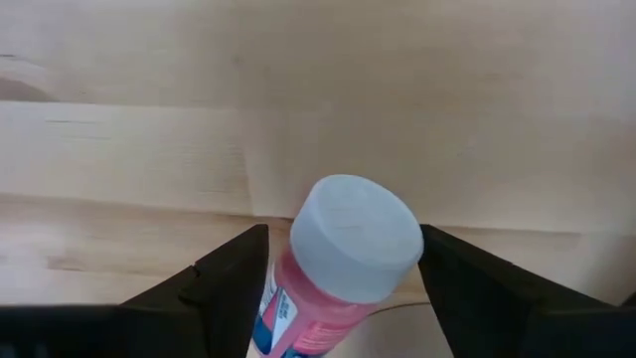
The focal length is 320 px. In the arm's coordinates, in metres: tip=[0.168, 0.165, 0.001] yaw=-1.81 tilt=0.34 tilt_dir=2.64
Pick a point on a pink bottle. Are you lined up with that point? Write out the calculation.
Pink bottle: pixel (333, 268)
Where the gripper would land: (346, 235)
Error right in the picture ≈ -0.003 m
Error up in the picture ≈ 0.004 m
Picture right, in the arm's axes = (cos(yaw), sin(yaw)) = (cos(-1.81), sin(-1.81)) = (-0.237, -0.972)
Picture up, in the arm's axes = (-sin(yaw), cos(yaw)) = (0.972, -0.237)
Move = error right × picture right + error up × picture up = -0.003 × (-0.237, -0.972) + 0.004 × (0.972, -0.237) = (0.005, 0.002) m
Target = tip + move = (0.168, 0.165) + (0.005, 0.002) = (0.173, 0.167) m
Length of the move = √(0.005² + 0.002²) = 0.005 m
Lined up (within 0.02 m)? 0.005 < 0.02, so yes
